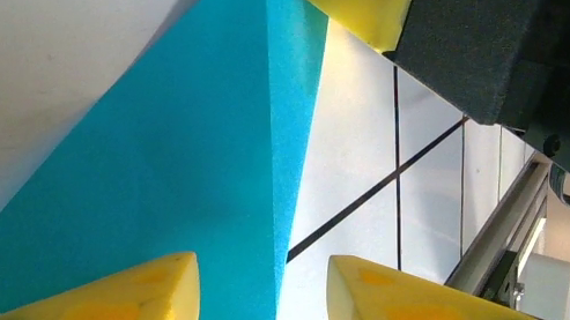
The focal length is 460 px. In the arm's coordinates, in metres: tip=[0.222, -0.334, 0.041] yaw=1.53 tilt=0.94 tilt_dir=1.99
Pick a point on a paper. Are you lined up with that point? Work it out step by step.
Paper: at (185, 158)
Where the gripper would land, going straight down: (169, 242)
Gap right in the picture ≈ 0.005 m
Gap up in the picture ≈ 0.020 m
Picture right, in the arm's axes = (cos(yaw), sin(yaw)) = (cos(1.53), sin(1.53)) = (0.041, 0.999)
Picture up, in the arm's axes = (-sin(yaw), cos(yaw)) = (-0.999, 0.041)
Move = gap right * picture right + gap up * picture up = 0.005 * (0.041, 0.999) + 0.020 * (-0.999, 0.041) = (-0.020, 0.006) m
New position = tip + move = (0.222, -0.334) + (-0.020, 0.006) = (0.202, -0.328) m
Length of the move = sqrt((-0.020)^2 + 0.006^2) = 0.021 m
Lined up (within 0.02 m)? 0.021 >= 0.02, so no
